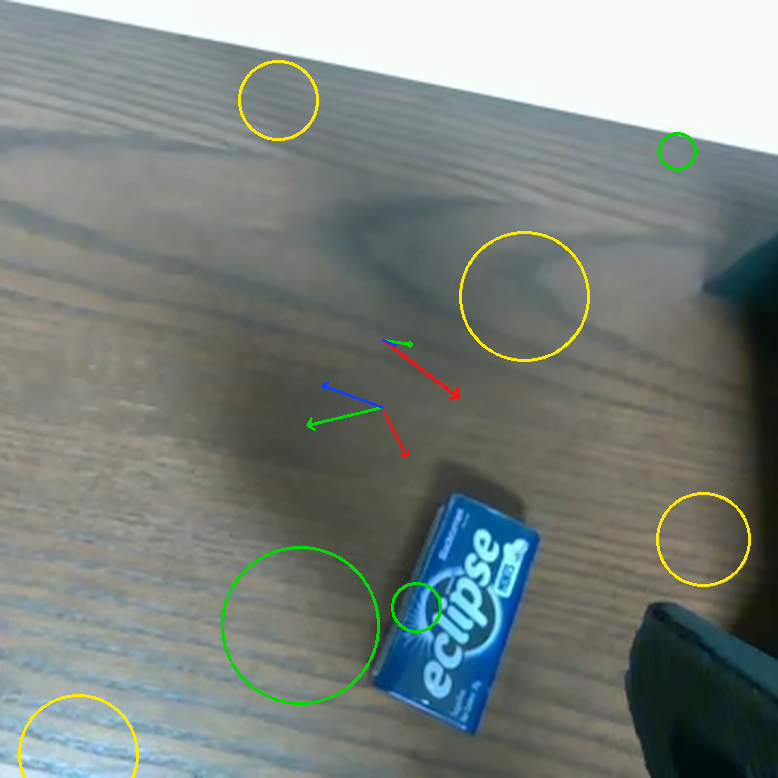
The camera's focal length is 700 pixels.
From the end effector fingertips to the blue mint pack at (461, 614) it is 176 mm.
